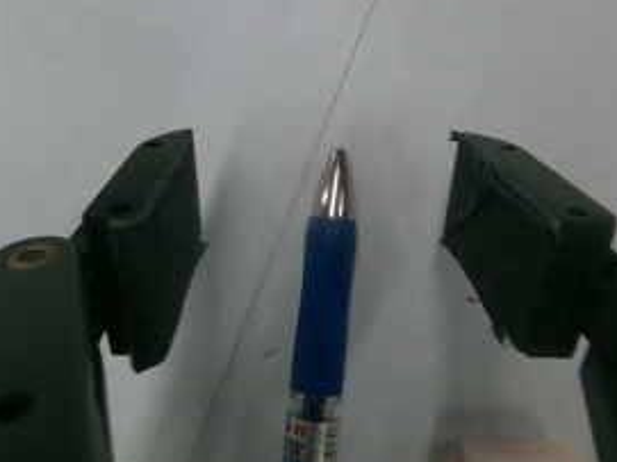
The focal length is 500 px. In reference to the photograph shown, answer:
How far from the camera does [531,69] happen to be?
124 mm

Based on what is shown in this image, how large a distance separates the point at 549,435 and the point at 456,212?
57 mm

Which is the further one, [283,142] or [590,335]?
[283,142]

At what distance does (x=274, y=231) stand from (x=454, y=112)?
5.3 cm

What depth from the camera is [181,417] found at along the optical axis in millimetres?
115

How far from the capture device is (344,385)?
117 mm

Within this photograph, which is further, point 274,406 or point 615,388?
point 274,406

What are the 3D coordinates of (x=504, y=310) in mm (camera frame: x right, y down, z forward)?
(35, 14, 90)

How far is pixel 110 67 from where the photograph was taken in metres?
0.12

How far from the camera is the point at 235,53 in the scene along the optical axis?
122mm

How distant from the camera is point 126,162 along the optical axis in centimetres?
9.1

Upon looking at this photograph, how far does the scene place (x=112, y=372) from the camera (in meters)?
0.12

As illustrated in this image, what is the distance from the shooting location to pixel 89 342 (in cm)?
6.1

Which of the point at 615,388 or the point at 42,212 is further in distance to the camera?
the point at 42,212

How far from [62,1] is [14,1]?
1.3 cm

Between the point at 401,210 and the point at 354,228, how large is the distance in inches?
0.58

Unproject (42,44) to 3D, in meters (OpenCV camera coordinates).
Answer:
(-0.068, -0.048, 0.121)

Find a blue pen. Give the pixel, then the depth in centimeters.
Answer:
(326, 285), 10.9 centimeters
